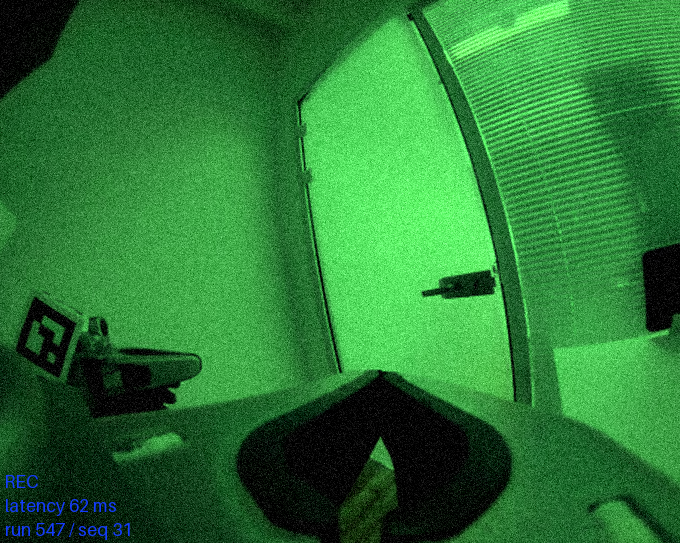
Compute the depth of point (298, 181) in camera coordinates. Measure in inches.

50.0

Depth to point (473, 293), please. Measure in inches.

22.3

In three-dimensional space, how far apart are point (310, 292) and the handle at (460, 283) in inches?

33.6

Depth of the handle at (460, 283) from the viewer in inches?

23.4

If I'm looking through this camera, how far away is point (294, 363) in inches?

52.4

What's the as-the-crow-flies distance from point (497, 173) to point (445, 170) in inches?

7.4

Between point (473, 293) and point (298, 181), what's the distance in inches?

44.1

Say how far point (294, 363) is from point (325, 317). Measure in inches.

15.3

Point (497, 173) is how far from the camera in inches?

22.3

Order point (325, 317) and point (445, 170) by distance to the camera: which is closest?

point (445, 170)

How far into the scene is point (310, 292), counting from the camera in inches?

49.9

